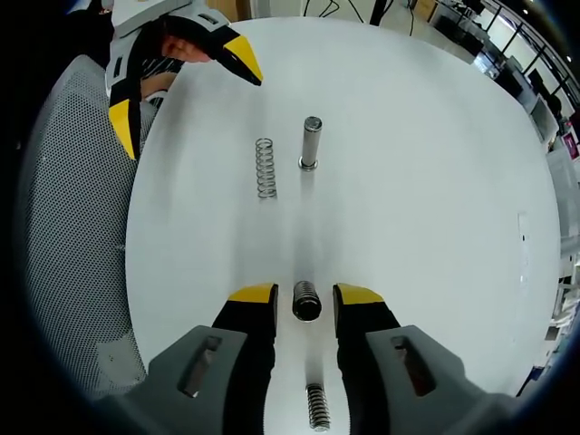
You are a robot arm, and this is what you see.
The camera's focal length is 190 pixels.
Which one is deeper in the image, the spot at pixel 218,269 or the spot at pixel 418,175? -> The spot at pixel 418,175
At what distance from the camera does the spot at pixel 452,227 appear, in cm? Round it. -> 17 centimetres
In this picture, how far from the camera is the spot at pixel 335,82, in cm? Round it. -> 22 centimetres
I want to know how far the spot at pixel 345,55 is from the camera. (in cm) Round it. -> 24 centimetres
